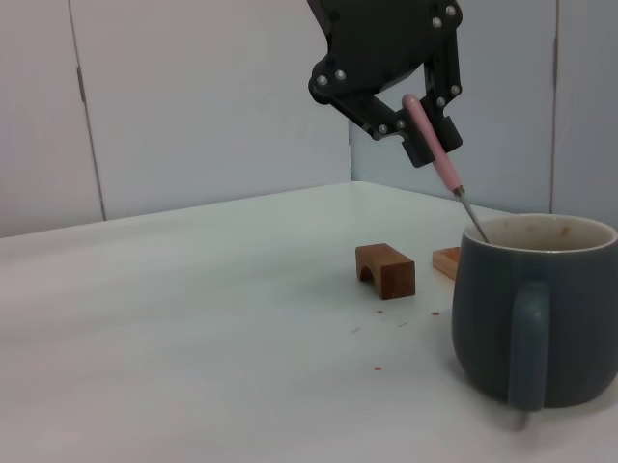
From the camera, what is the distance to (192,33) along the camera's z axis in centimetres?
83.8

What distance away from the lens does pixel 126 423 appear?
32.2 cm

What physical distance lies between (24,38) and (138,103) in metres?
0.158

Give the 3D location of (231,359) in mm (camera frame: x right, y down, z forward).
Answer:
(-56, 84, 389)

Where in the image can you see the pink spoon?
(437, 159)

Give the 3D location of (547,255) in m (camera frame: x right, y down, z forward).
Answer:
(0.112, 0.011, 0.284)

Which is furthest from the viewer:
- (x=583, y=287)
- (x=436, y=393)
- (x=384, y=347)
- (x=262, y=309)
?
(x=262, y=309)

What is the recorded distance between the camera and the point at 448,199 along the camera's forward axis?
2.684ft

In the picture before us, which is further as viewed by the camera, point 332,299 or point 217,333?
point 332,299

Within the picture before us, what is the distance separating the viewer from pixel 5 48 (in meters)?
0.748

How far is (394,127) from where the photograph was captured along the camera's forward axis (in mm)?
335

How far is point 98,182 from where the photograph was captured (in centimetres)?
83.0

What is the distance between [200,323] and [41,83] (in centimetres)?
49.9

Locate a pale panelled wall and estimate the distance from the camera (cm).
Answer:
(193, 106), 86.1 cm

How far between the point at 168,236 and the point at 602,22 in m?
0.524

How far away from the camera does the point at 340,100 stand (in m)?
0.326

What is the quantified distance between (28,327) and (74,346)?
6.6 cm

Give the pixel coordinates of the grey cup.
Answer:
(534, 317)

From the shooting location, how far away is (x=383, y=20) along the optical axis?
1.048 ft

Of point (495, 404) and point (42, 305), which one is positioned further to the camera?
point (42, 305)
